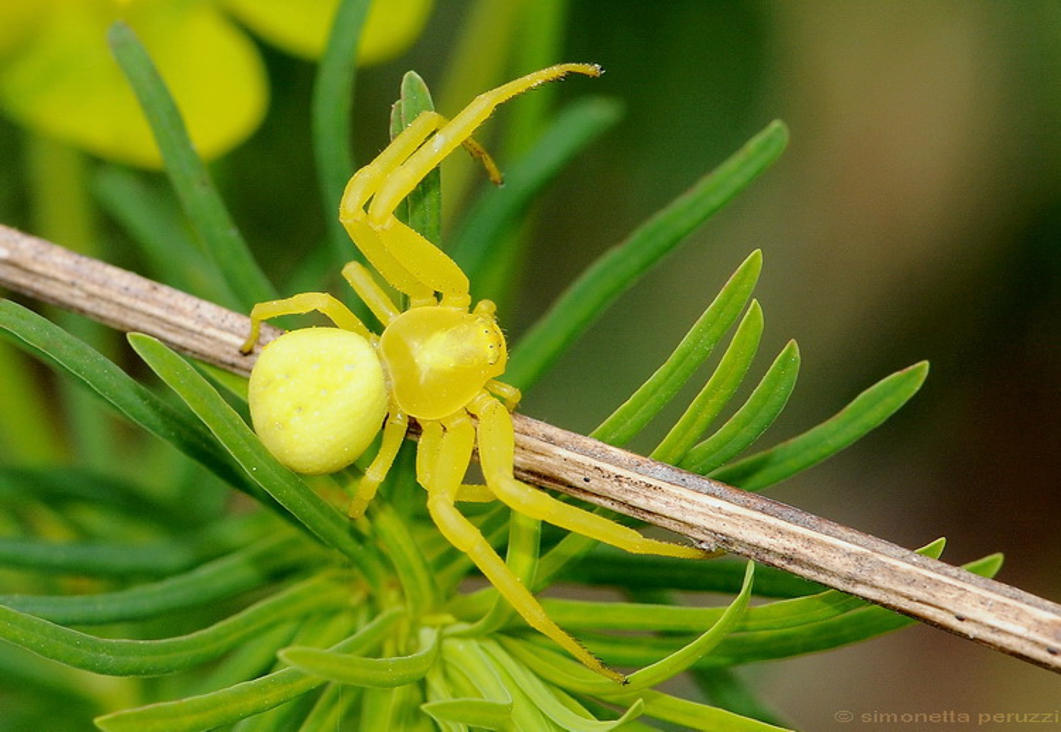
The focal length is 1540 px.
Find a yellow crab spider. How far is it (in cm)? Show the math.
Pixel: (418, 369)
Endpoints: (358, 174), (587, 666)
Size in pixels = sqrt((587 - 358)^2 + (666 - 174)^2) = 543 px
Physical size: about 1.8 cm
Depth = focal length * physical size / size in pixels = 1540 * 1.8 / 543 = 5.1 cm
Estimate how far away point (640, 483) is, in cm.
4.3
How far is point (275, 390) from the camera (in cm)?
4.6
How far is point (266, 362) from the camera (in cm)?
4.6
